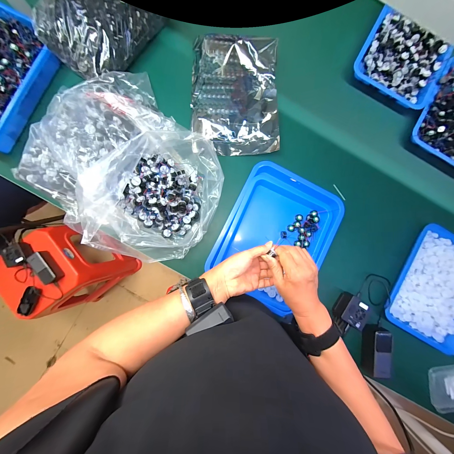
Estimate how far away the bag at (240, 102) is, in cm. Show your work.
Edge pixels: (235, 35), (235, 156)
Actual span ≈ 35.4 cm
Span in the image = 156 − 35 = 121 px
Focal length ≈ 190 px
Distance = focal length × actual span ÷ span in the image = 190 × 35.4 ÷ 121 = 55.6 cm
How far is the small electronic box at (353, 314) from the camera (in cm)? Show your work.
Edge pixels: (343, 291), (343, 331)
Actual span ≈ 11.8 cm
Span in the image = 331 − 291 = 40 px
Distance = focal length × actual span ÷ span in the image = 190 × 11.8 ÷ 40 = 56.0 cm
